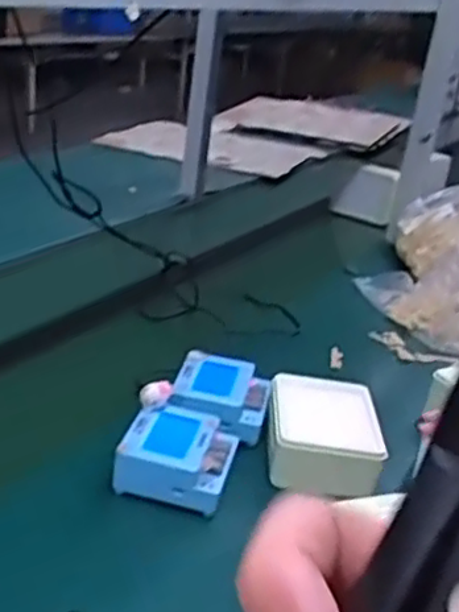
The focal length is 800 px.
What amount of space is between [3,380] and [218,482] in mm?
229

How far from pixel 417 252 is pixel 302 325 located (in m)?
0.348

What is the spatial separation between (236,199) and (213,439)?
114.5cm

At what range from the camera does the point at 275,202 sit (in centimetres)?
189.0

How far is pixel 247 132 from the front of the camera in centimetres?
237.3

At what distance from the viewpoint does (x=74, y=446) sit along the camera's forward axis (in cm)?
73.1

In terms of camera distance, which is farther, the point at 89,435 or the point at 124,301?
the point at 124,301

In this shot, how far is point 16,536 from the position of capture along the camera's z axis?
2.329 ft

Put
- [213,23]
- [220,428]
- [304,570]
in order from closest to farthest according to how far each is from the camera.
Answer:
1. [304,570]
2. [220,428]
3. [213,23]

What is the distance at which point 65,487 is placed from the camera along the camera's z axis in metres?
0.723

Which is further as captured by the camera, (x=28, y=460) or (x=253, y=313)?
(x=253, y=313)

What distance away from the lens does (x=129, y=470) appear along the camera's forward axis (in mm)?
700

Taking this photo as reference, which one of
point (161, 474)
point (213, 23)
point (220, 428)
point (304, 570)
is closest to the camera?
point (304, 570)

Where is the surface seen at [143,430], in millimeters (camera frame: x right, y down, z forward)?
(-79, 115, 732)

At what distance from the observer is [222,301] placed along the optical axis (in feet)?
3.857

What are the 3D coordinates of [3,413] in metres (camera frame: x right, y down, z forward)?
(-0.214, 0.101, 0.740)

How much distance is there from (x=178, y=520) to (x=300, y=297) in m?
0.565

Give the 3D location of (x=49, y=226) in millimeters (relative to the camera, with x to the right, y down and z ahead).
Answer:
(-255, -113, 1136)

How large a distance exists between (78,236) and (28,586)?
548 millimetres

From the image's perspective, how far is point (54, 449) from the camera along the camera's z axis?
2.400ft

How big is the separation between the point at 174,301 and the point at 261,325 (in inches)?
5.11

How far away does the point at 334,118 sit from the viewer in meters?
2.517

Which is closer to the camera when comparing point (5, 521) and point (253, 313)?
point (5, 521)
